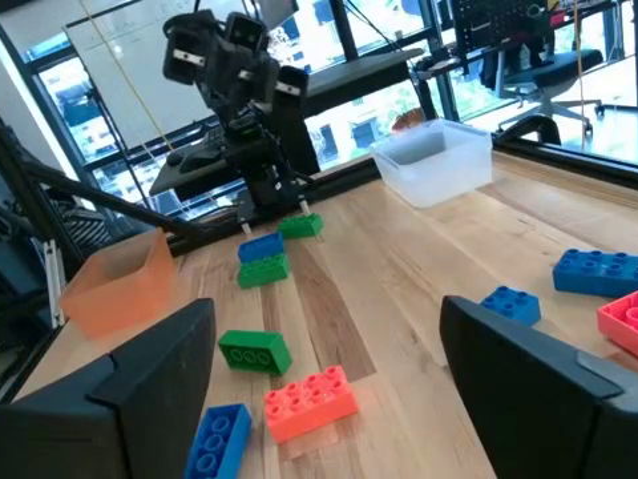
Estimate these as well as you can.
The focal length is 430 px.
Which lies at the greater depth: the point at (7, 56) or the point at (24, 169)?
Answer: The point at (7, 56)
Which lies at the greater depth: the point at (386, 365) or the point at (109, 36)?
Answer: The point at (109, 36)
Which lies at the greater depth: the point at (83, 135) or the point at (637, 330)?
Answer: The point at (83, 135)
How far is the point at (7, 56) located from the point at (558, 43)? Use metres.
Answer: 3.94 meters
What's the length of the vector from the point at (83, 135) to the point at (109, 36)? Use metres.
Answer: 0.86 meters
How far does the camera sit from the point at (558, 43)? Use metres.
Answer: 3.11 meters
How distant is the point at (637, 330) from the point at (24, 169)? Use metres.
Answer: 0.78 meters
